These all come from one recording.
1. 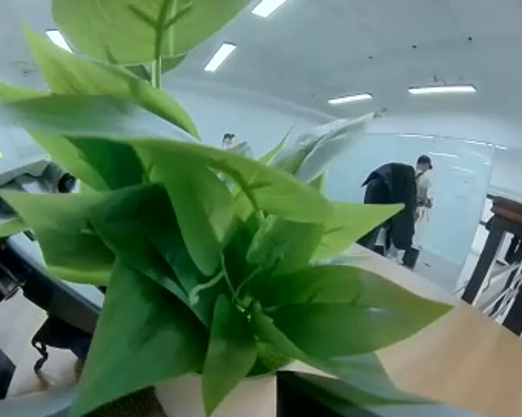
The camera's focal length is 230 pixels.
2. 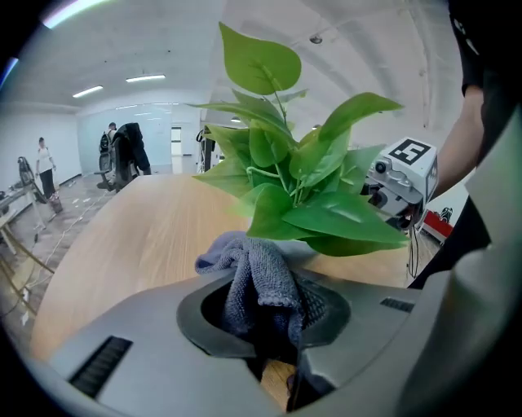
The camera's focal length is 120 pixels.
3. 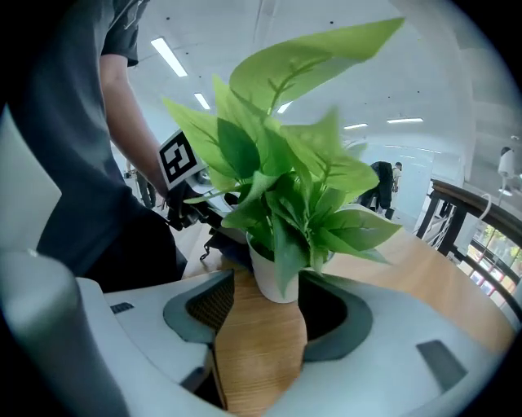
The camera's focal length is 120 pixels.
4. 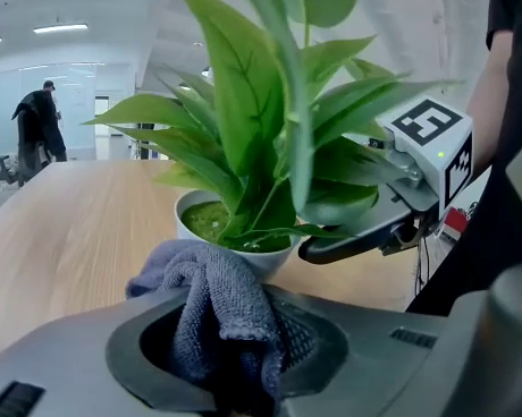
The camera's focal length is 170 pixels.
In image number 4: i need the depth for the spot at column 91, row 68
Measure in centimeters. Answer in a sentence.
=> The camera is separated from the spot at column 91, row 68 by 208.0 centimetres.
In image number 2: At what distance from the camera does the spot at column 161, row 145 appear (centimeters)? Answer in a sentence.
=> Judging by eye, the spot at column 161, row 145 is 327.5 centimetres from the camera.
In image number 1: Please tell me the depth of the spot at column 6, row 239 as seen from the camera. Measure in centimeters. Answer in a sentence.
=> The distance between the lens and the spot at column 6, row 239 is 8.6 centimetres.
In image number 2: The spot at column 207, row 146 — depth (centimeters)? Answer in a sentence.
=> The picture puts the spot at column 207, row 146 at a depth of 66.8 centimetres.
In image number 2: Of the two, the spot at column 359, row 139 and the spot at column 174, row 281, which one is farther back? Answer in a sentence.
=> Of the spot at column 359, row 139 and the spot at column 174, row 281, the more remote from the camera is the spot at column 359, row 139.
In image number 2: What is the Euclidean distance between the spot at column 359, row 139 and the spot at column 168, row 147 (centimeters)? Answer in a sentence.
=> The spot at column 168, row 147 lies at a distance from the spot at column 359, row 139 of about 773.3 centimetres.
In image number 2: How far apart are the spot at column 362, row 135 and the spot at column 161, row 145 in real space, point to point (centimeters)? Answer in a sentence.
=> From the spot at column 362, row 135 to the spot at column 161, row 145 it is 794.4 centimetres.
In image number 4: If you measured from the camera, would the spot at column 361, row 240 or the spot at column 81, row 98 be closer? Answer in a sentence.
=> Of the two, the spot at column 361, row 240 and the spot at column 81, row 98, the one nearest the camera is the spot at column 361, row 240.
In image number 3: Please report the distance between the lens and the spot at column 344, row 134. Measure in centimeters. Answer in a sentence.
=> Measured from the camera, the spot at column 344, row 134 is 426.3 centimetres away.
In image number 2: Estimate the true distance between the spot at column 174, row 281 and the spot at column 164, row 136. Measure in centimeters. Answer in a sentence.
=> In the real scene, the spot at column 174, row 281 and the spot at column 164, row 136 are separated by 511.1 centimetres, point to point.
